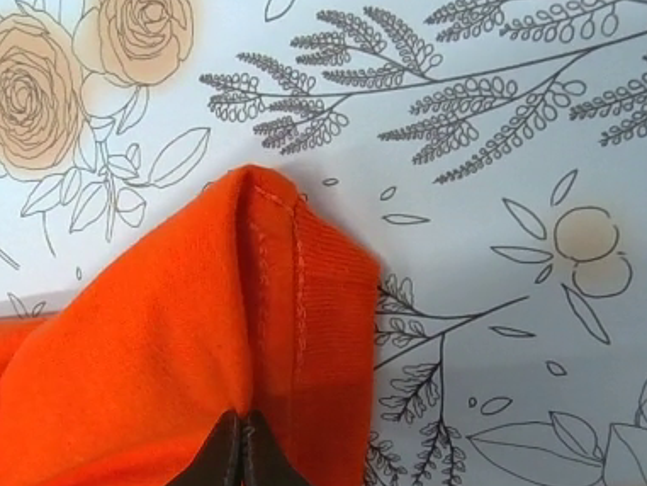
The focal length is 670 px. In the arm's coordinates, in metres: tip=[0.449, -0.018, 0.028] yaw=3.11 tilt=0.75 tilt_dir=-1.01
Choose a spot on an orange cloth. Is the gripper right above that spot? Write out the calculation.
Orange cloth: pixel (4, 429)
Going straight down, the gripper lands at: (270, 403)
Offset right in the image ≈ -0.073 m
Offset up in the image ≈ -0.014 m
Image right, in the arm's axes = (cos(yaw), sin(yaw)) = (cos(3.11), sin(3.11)) = (-1.000, 0.032)
Image up, in the arm's axes = (-sin(yaw), cos(yaw)) = (-0.032, -1.000)
Move = offset right × image right + offset up × image up = -0.073 × (-1.000, 0.032) + (-0.014) × (-0.032, -1.000) = (0.073, 0.012) m
Target = tip + move = (0.449, -0.018) + (0.073, 0.012) = (0.522, -0.006) m
Length of the move = √(0.073² + 0.012²) = 0.074 m
Lined up (within 0.02 m)? 0.074 ≥ 0.02, so no
